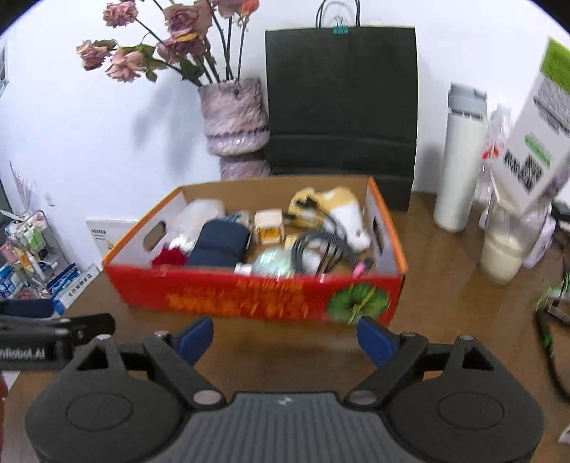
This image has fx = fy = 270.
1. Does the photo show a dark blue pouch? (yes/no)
yes
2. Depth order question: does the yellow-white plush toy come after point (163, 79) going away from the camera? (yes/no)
no
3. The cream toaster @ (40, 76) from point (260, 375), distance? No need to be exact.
I can't tell, because I don't see any cream toaster.
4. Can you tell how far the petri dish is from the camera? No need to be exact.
I can't tell, because I don't see any petri dish.
